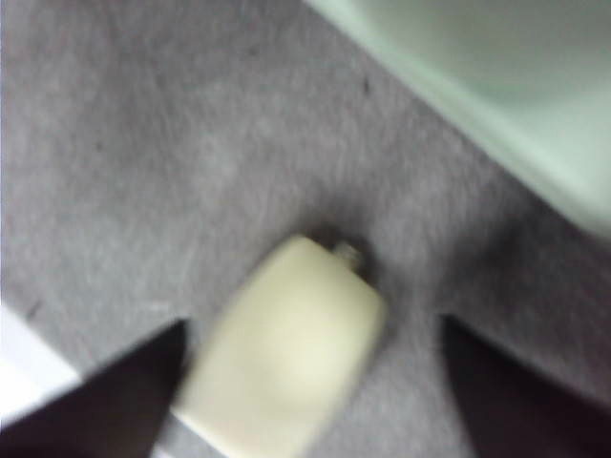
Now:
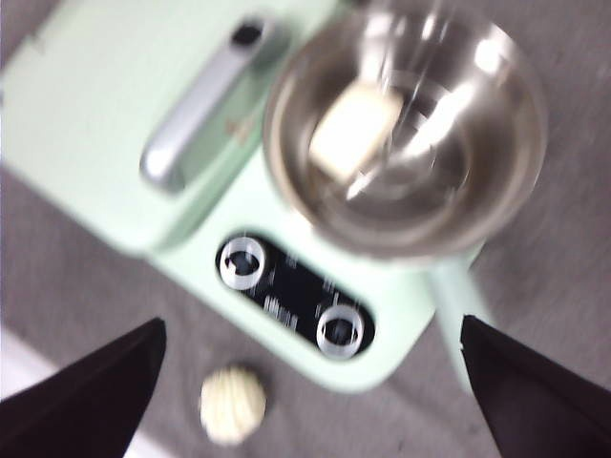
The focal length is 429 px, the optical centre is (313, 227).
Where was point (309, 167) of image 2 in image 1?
out of view
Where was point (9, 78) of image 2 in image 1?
out of view
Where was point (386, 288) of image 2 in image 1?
out of view
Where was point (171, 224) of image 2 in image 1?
out of view
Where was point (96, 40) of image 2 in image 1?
out of view
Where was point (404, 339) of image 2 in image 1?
out of view
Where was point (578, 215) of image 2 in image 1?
out of view
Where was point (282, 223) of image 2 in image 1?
out of view
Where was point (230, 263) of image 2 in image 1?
out of view
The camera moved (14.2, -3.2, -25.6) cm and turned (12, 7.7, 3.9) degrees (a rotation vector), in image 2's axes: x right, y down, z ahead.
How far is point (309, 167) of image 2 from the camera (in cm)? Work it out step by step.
Same point in image 1: out of view, so can't triangulate
Depth by eye ≈ 27.4 cm
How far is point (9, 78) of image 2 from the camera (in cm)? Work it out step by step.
Same point in image 1: out of view, so can't triangulate
Depth by eye ≈ 31.9 cm
